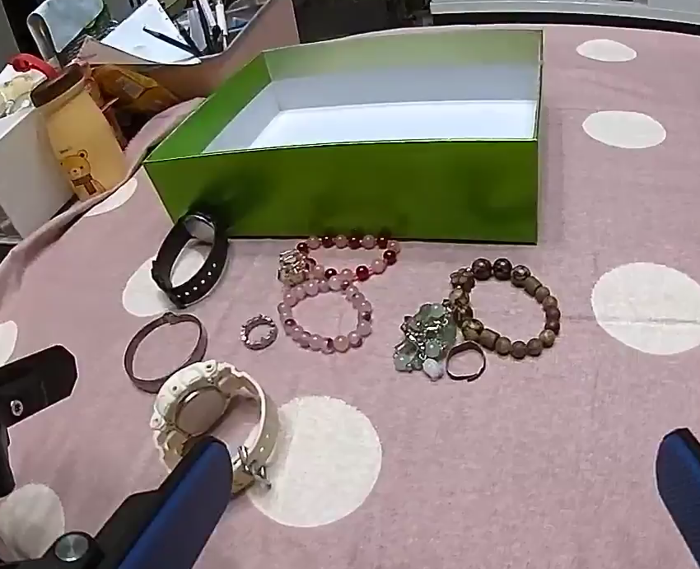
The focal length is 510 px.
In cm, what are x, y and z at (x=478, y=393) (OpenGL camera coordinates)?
(6.1, -5.2, -23.4)

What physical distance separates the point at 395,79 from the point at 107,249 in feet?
1.000

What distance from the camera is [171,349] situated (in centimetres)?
30.8

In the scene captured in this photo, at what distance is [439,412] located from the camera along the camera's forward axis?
233mm

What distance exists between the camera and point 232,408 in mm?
263

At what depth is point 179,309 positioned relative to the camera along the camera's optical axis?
0.335 meters

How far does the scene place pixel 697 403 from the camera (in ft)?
0.634

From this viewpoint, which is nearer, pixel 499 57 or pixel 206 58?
pixel 499 57

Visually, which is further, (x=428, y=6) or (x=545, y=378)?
(x=428, y=6)

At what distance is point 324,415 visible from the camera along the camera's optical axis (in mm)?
248

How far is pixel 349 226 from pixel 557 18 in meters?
1.794

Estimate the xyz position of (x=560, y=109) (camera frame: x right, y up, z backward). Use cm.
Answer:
(18.3, 16.0, -40.7)

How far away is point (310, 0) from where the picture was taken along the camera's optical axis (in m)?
1.862

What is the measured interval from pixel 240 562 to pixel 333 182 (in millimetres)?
216

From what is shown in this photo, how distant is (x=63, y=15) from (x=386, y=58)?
51.9cm

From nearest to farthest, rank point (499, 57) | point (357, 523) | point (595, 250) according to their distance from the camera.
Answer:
point (357, 523) → point (595, 250) → point (499, 57)

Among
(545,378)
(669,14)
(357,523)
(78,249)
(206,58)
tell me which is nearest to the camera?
(357,523)

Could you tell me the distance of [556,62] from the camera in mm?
482

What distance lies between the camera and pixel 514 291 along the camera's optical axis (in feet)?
0.894

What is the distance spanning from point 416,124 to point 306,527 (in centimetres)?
34.1

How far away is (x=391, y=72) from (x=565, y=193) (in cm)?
21.4

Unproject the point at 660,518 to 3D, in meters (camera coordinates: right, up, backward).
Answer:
(0.124, -0.098, -0.164)
